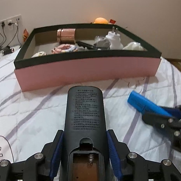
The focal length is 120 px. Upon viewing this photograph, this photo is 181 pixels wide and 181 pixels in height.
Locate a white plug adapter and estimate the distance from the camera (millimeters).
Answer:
[113, 40], 259 millimeters

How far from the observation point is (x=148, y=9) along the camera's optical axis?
1255 mm

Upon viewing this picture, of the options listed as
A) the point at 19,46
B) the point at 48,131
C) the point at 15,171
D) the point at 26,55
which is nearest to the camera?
the point at 15,171

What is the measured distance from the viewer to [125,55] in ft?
0.63

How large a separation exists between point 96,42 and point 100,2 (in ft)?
3.81

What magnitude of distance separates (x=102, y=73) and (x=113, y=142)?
0.438 feet

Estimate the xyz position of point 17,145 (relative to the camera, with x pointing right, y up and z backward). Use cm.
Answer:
(-8.6, -6.3, -11.1)

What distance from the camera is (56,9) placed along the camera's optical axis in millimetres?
985

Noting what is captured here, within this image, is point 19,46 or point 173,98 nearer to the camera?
point 173,98

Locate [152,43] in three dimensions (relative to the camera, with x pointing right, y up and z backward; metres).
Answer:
(1.012, 0.782, -1.675)

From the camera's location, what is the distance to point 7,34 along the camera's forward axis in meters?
0.93

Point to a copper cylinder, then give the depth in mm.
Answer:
(66,35), 307 mm

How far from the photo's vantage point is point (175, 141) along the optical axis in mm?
92

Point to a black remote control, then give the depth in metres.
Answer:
(85, 130), 0.105 metres

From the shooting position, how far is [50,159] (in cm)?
6.9

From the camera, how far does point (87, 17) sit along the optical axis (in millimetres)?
1154

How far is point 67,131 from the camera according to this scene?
10.7cm

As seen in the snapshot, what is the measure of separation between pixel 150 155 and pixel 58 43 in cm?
35.2

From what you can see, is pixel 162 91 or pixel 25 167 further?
pixel 162 91

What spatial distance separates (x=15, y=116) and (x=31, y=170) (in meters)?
0.11
